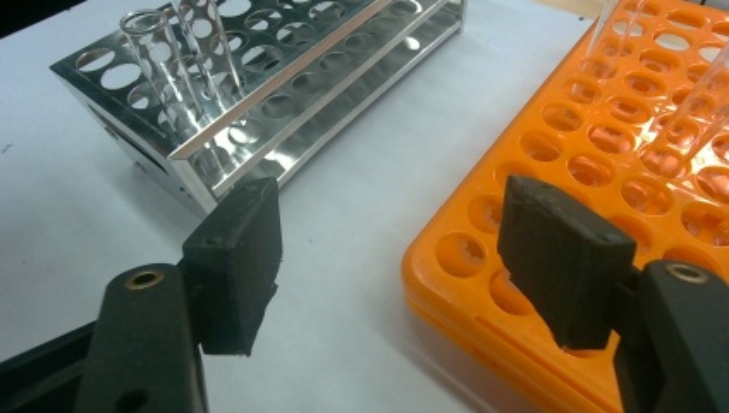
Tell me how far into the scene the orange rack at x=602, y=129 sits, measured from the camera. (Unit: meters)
about 0.170 meters
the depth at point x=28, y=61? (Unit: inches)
about 12.4 inches
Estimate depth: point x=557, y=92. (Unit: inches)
about 7.2 inches
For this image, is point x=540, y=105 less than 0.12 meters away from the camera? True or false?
false
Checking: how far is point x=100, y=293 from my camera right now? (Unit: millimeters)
about 193 millimeters
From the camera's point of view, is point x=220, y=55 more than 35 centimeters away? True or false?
false
